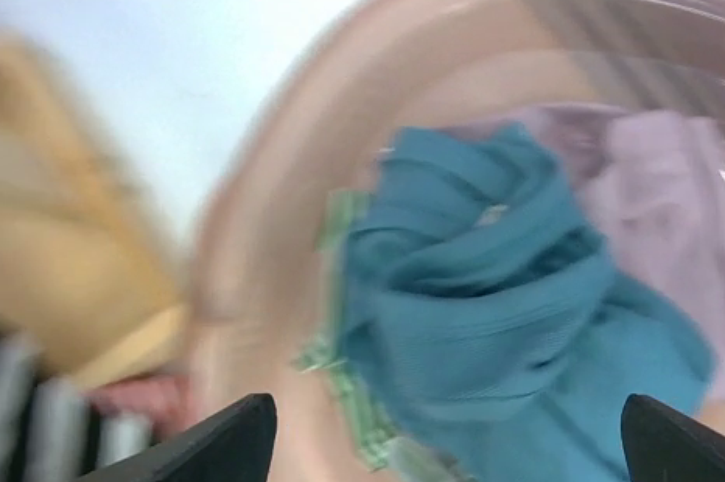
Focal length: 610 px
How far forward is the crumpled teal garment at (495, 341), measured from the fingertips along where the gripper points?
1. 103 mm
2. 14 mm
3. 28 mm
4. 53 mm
1. 103 mm
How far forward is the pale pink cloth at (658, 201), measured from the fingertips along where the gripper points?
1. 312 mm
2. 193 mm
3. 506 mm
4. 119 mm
2. 193 mm
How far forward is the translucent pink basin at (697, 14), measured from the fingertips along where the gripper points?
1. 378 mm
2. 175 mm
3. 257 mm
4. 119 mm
3. 257 mm
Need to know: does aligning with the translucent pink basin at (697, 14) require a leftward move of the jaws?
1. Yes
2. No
2. No
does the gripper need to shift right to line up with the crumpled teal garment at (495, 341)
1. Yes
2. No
1. Yes
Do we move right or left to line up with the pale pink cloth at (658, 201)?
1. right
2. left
1. right
